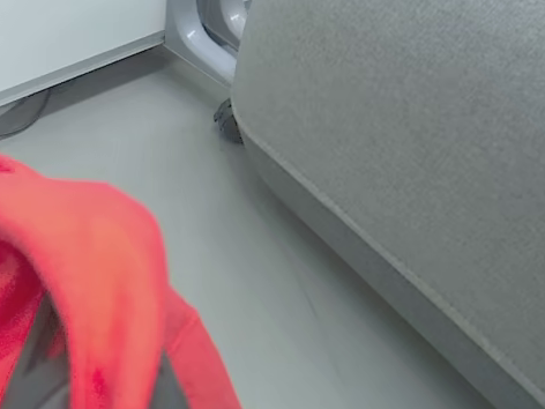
Of pixel (134,38) and pixel (380,395), the more distant from the viewpoint is pixel (134,38).
The z-distance from the camera to pixel (289,119) is 54.2cm.
From the viewpoint of this photo, pixel (478,213) is 42.8cm away.
